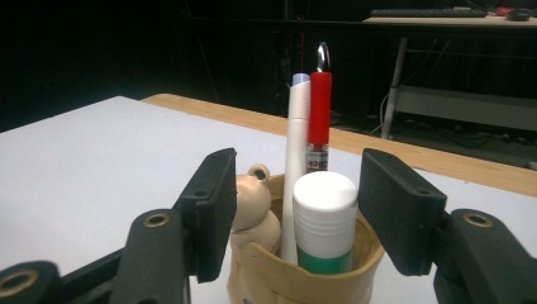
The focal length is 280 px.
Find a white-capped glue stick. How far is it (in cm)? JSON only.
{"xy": [324, 218], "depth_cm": 9.0}
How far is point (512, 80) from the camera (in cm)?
156.7
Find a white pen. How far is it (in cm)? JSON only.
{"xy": [296, 152], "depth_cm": 15.5}
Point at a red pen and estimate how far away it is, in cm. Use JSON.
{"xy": [319, 120], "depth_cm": 14.5}
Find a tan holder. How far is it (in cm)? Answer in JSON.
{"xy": [304, 272], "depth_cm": 10.9}
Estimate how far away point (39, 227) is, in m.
0.241
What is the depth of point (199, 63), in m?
1.421
